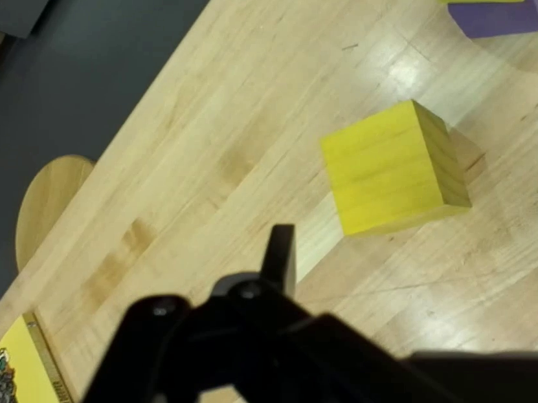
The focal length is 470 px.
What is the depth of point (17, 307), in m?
0.46
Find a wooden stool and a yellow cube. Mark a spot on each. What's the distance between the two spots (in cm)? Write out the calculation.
Wooden stool: at (58, 180), depth ≈ 100.2 cm
Yellow cube: at (395, 173), depth ≈ 21.5 cm
Offset in the image plane ≈ 61.8 cm
Depth offset = 100.2 - 21.5 = 78.7 cm
Distance = √(offset in the image plane² + depth offset²) = √(61.8² + 78.7²) = 100.1 cm
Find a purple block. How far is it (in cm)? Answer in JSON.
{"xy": [487, 19], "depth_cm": 22.7}
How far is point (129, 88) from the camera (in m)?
2.03
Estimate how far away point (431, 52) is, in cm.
26.6
